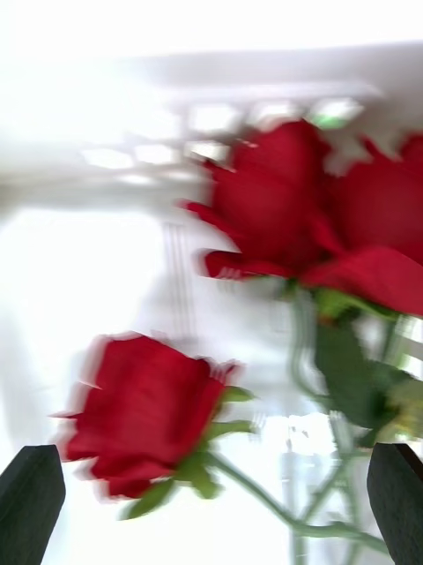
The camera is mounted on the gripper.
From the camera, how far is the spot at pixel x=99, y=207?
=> approx. 20.3 centimetres
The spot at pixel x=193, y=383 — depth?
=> approx. 16.5 centimetres
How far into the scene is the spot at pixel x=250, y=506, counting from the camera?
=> approx. 24.2 centimetres
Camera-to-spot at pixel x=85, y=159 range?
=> approx. 19.8 centimetres
